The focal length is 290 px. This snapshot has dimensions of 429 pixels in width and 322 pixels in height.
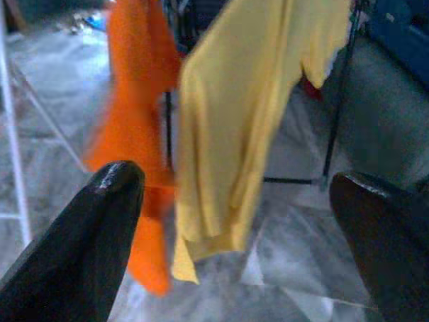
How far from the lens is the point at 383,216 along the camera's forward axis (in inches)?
2.80

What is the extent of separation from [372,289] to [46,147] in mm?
1288

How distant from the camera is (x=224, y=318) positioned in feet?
2.416

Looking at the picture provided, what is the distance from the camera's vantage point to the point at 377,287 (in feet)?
0.246

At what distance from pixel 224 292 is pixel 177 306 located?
12.8 cm

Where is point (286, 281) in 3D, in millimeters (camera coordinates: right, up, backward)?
(202, -335, -802)

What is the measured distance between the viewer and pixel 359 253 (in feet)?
0.270

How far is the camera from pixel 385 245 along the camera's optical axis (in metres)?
0.070

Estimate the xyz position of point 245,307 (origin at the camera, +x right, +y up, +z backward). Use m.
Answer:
(0.082, -0.385, -0.754)

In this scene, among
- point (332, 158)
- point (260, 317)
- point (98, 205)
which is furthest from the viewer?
point (332, 158)

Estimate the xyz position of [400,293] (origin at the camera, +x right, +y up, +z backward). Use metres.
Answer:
(0.044, -0.031, -0.067)

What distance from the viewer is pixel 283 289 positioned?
30.93 inches

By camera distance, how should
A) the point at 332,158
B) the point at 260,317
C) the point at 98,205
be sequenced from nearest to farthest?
the point at 98,205, the point at 260,317, the point at 332,158

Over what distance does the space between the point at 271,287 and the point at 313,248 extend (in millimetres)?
181

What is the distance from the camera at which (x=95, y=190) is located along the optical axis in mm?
73

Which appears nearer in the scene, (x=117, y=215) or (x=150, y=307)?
(x=117, y=215)

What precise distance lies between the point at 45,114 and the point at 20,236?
1.212 feet

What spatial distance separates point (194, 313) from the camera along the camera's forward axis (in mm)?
744

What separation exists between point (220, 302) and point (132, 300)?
232 mm

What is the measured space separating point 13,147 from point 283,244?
96.1 centimetres

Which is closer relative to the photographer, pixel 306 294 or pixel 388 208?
pixel 388 208

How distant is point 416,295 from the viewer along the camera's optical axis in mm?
62
